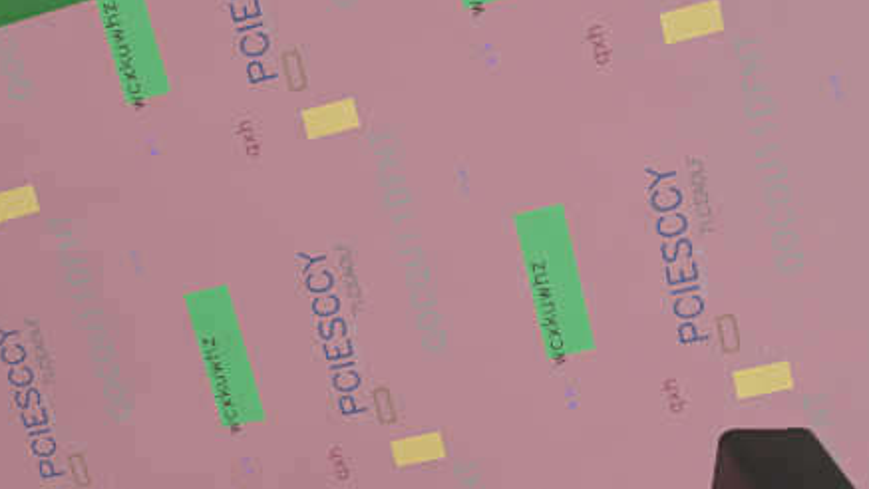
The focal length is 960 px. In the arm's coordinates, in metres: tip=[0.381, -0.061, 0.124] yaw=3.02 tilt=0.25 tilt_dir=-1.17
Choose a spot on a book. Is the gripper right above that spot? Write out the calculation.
Book: pixel (436, 279)
Where the gripper would land: (395, 336)
Offset right in the image ~ 0.009 m
Offset up in the image ~ 0.012 m
Image right, in the arm's axes = (cos(yaw), sin(yaw)) = (cos(3.02), sin(3.02)) = (-0.993, 0.121)
Image up, in the arm's axes = (-sin(yaw), cos(yaw)) = (-0.121, -0.993)
Move = offset right * image right + offset up * image up = 0.009 * (-0.993, 0.121) + 0.012 * (-0.121, -0.993) = (-0.010, -0.011) m
New position = tip + move = (0.381, -0.061) + (-0.010, -0.011) = (0.371, -0.072) m
Distance to move = sqrt((-0.010)**2 + (-0.011)**2) = 0.015 m
Lined up (within 0.02 m)? 0.015 < 0.02, so yes
